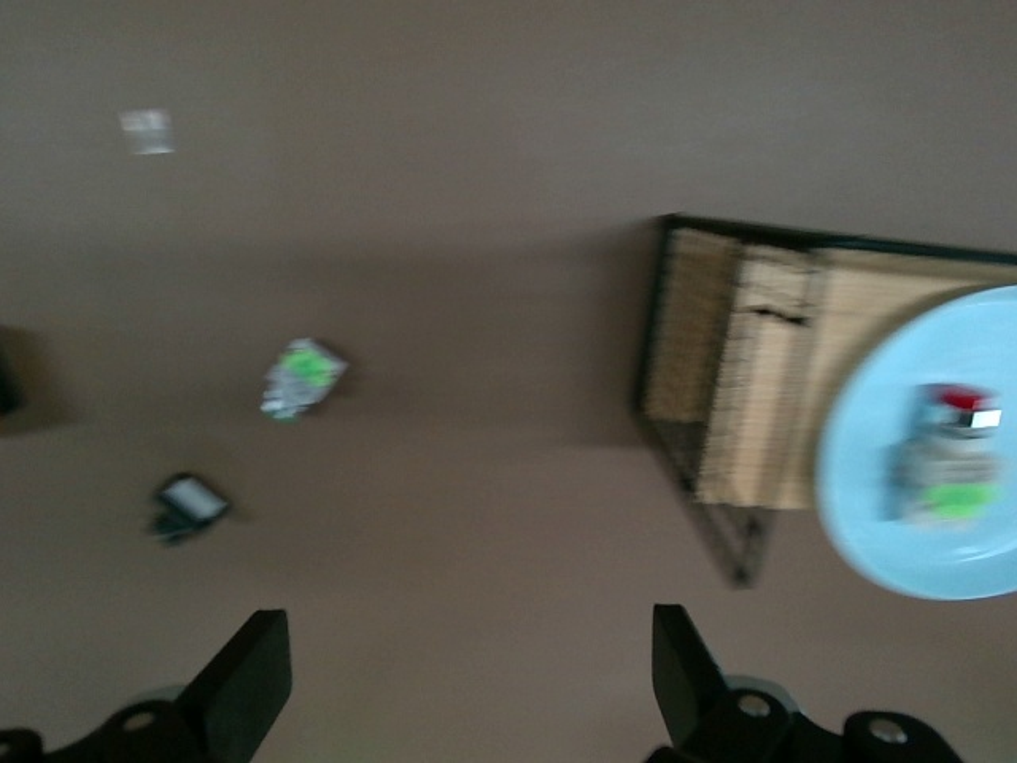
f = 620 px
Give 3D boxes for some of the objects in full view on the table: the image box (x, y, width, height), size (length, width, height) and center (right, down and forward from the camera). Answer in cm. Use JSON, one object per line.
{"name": "silver green packet", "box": [261, 339, 89, 82], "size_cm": [7.3, 4.7, 2.6], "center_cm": [-16.7, -0.1, 48.8]}
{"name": "small black device", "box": [151, 472, 79, 73], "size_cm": [6.0, 4.9, 3.0], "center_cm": [-27.7, 11.2, 52.1]}

